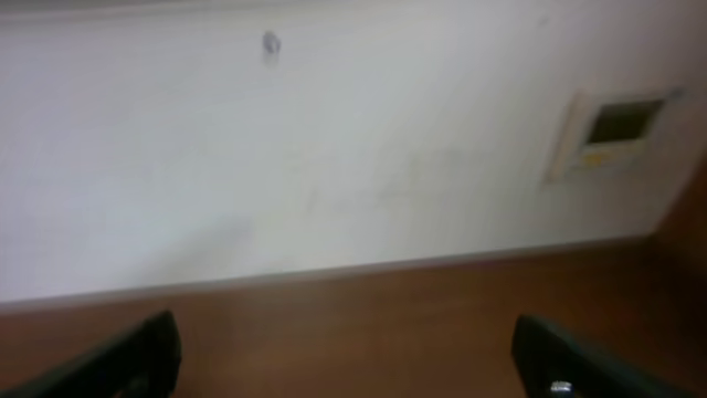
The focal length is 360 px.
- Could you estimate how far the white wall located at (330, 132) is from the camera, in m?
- 0.420 m
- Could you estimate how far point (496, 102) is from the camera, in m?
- 0.418 m
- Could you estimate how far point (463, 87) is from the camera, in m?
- 0.404 m
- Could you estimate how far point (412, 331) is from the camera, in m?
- 0.467 m
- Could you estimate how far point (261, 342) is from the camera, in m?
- 0.461 m
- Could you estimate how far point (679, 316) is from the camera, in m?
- 0.471 m
